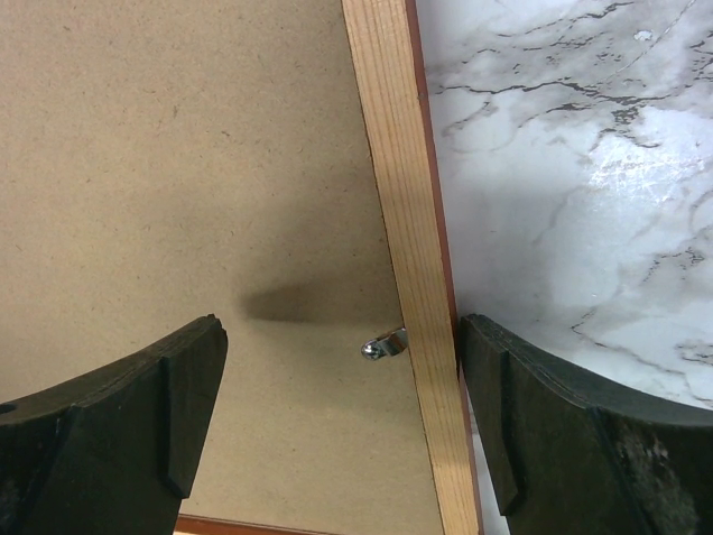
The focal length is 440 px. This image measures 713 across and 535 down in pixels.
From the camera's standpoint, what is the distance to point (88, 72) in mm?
139

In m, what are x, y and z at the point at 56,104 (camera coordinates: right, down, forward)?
(-0.100, -0.054, 0.146)

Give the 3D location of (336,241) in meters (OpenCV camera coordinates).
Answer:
(-0.006, -0.008, 0.144)

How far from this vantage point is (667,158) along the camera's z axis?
0.113 metres

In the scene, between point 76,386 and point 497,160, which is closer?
point 76,386

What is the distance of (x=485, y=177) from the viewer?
0.128 meters

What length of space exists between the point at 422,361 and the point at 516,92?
84 mm

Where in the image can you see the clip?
(385, 346)

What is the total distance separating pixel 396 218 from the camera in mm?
123

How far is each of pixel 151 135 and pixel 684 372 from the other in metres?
0.189

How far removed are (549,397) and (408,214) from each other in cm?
6.0

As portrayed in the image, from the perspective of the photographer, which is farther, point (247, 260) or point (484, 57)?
point (247, 260)

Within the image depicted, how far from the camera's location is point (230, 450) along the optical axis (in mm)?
208

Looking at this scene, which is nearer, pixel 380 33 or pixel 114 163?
pixel 380 33

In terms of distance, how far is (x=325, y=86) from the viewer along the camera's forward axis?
4.86 inches

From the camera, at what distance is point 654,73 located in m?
0.105

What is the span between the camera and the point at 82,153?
15.2 centimetres

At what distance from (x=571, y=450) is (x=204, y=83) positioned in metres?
0.132
